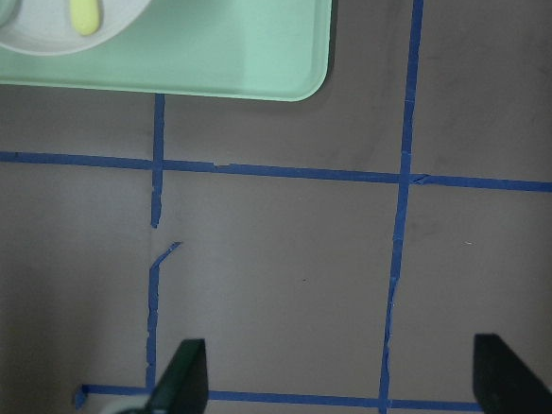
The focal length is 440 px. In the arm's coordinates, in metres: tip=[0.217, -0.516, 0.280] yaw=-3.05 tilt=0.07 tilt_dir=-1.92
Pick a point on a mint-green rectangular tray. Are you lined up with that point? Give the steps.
Mint-green rectangular tray: pixel (230, 28)
Where the gripper would land: (311, 235)
Error right in the picture ≈ -0.071 m
Error up in the picture ≈ 0.200 m
Picture right, in the arm's axes = (cos(yaw), sin(yaw)) = (cos(-3.05), sin(-3.05)) = (-0.996, -0.091)
Picture up, in the arm's axes = (-sin(yaw), cos(yaw)) = (0.091, -0.996)
Move = error right · picture right + error up · picture up = -0.071 · (-0.996, -0.091) + 0.200 · (0.091, -0.996) = (0.089, -0.193) m
Target = tip + move = (0.217, -0.516) + (0.089, -0.193) = (0.306, -0.709) m
Length of the move = √(0.089² + (-0.193)²) = 0.213 m
Lined up (within 0.02 m)? 0.213 ≥ 0.02, so no
